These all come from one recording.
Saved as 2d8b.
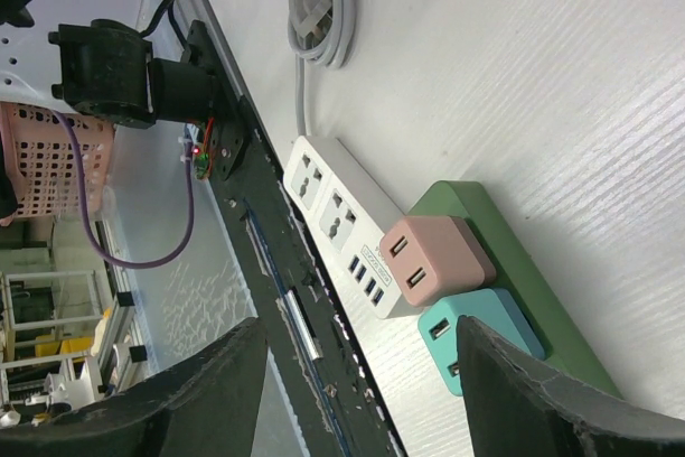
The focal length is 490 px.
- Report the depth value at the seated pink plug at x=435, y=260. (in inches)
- 8.6 inches
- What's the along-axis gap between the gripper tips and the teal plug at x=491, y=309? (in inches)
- 1.7 inches
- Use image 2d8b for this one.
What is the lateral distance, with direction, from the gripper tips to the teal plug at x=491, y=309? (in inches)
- 2.3 inches to the right
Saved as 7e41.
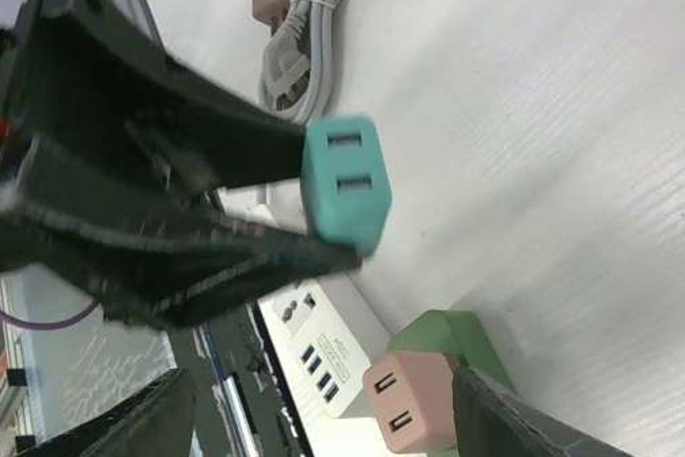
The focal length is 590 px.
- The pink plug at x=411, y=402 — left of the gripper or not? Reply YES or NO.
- NO
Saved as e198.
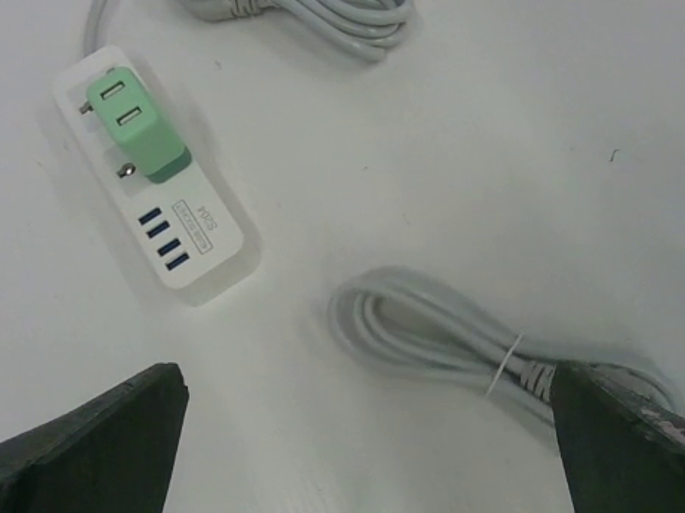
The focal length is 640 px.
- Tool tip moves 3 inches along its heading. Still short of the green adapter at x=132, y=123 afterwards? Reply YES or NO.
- YES
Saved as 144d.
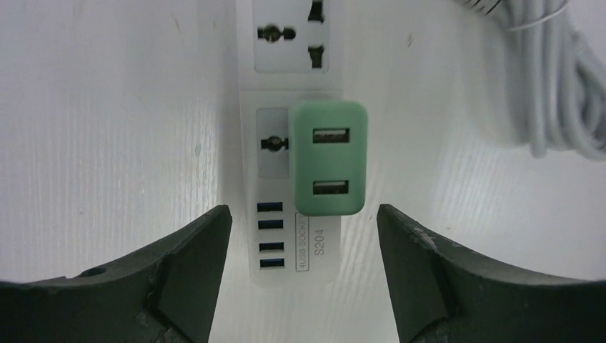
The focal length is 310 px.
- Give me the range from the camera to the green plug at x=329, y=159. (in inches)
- 4.1 inches
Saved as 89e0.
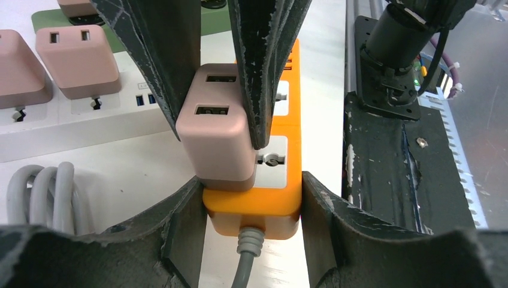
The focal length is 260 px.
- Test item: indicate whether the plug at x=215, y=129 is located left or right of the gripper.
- Left
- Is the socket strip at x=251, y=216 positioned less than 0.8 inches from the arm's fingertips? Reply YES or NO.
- NO
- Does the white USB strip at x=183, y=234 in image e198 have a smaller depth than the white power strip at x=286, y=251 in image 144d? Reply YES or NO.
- NO
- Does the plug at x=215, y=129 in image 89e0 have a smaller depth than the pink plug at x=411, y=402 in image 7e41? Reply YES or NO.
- YES
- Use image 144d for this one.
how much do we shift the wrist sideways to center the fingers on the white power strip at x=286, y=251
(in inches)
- 0.4 inches to the left
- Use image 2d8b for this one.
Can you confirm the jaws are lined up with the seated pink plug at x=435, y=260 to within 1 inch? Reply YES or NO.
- NO
